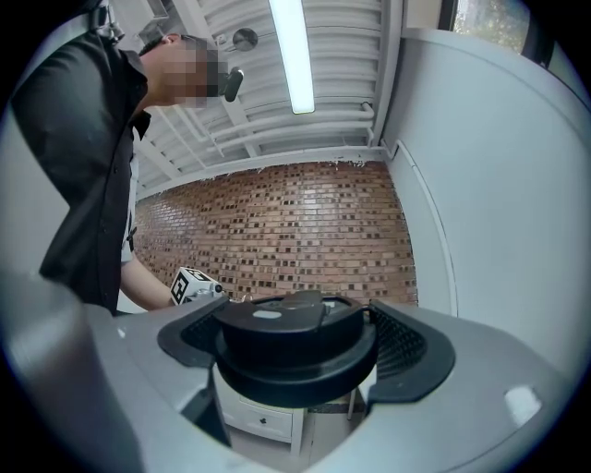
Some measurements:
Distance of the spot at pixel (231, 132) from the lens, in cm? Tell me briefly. Along the camera's viewing axis, the spot at pixel (231, 132) is 128.0cm out.
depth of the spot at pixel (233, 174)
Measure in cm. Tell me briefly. Seen from the camera, the spot at pixel (233, 174) lies at a depth of 166.7cm.
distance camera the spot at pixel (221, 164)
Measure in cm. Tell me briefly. The camera is separated from the spot at pixel (221, 164) by 160.1cm.
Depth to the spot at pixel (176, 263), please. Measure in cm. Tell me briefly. From the viewpoint of this photo, the spot at pixel (176, 263) is 132.3cm away.
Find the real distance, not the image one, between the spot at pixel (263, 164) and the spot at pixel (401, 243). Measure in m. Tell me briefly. The distance separating the spot at pixel (263, 164) and the spot at pixel (401, 243) is roughly 1.716m.
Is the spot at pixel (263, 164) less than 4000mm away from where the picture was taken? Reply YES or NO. YES.
